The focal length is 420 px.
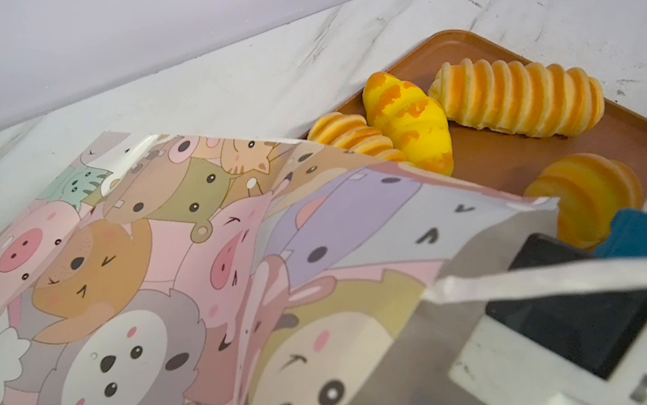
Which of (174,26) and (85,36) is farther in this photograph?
(174,26)

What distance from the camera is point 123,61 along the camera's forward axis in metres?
0.478

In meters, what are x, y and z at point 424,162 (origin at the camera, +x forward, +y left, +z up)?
(0.393, -0.081, 0.029)

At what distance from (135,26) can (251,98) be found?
0.494 feet

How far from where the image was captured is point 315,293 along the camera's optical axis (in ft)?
0.350

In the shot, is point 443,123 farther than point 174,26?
No

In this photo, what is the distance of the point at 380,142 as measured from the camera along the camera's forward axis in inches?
15.08

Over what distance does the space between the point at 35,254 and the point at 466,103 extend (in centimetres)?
39.5

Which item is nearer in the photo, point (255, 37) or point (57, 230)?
point (57, 230)

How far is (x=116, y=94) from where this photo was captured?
45.4cm

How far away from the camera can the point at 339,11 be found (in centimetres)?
57.4

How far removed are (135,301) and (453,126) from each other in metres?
0.343

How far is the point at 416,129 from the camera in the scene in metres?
0.403

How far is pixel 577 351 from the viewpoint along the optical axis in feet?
0.374

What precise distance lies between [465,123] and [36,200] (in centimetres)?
40.5

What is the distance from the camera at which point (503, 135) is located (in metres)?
0.457

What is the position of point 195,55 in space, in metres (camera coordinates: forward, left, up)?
(0.521, 0.158, 0.164)

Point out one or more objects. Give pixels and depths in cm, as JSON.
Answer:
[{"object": "paper bag", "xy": [108, 318], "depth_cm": 24.0}]
